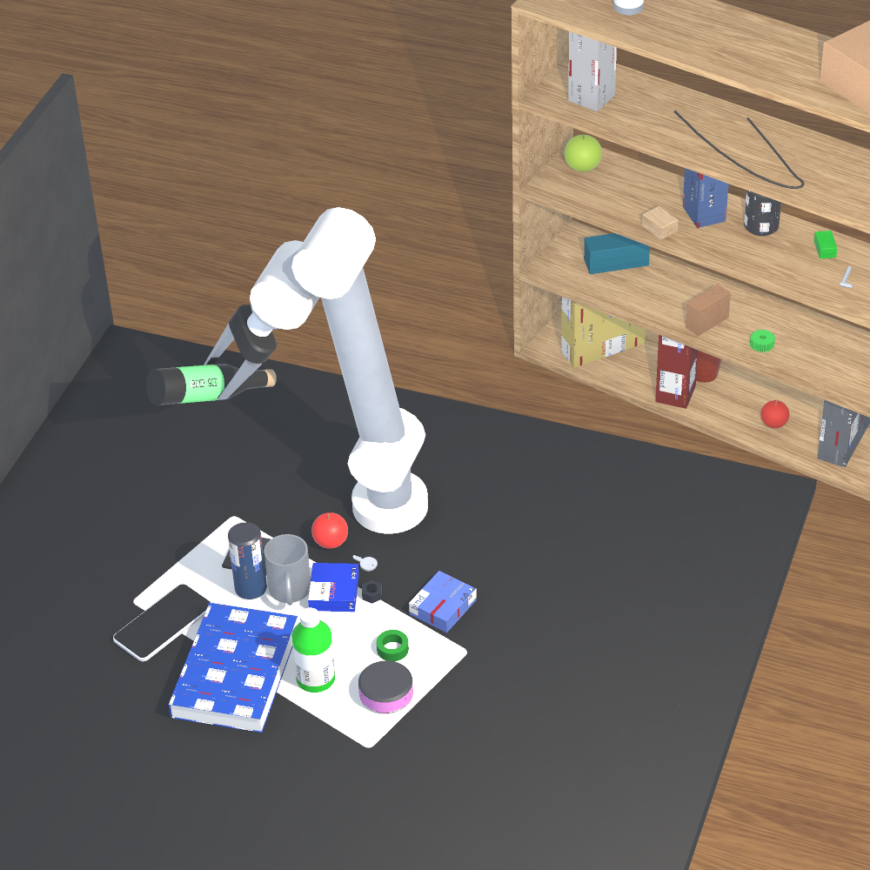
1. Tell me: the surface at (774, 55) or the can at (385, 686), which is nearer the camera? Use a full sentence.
Out of the surface at (774, 55) and the can at (385, 686), closest to the camera is the can at (385, 686).
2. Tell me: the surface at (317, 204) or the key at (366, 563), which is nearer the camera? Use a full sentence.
Out of the surface at (317, 204) and the key at (366, 563), closest to the camera is the key at (366, 563).
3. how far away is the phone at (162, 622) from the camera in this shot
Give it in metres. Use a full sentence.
The estimated depth of the phone at (162, 622) from the camera is 3.78 m.
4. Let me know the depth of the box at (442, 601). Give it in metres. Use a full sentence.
From where the picture was taken, the box at (442, 601) is about 3.77 m away.
